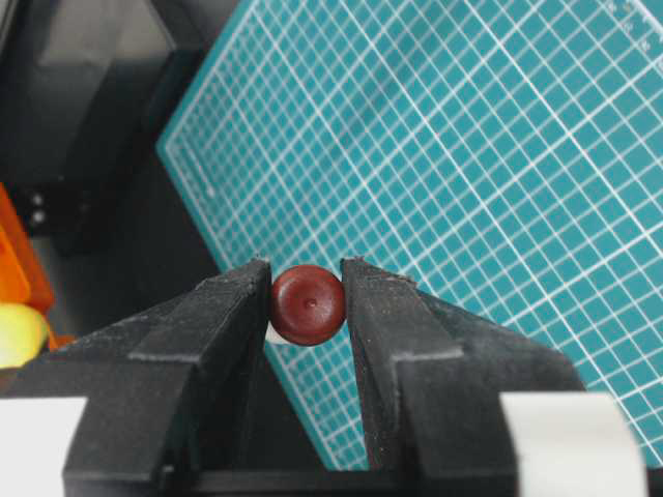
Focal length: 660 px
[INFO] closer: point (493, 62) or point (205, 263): point (493, 62)
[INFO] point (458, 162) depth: 307 mm
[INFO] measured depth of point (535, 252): 287 mm
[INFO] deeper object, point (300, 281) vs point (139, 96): point (139, 96)
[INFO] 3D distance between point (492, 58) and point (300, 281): 177 mm
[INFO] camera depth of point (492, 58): 287 mm
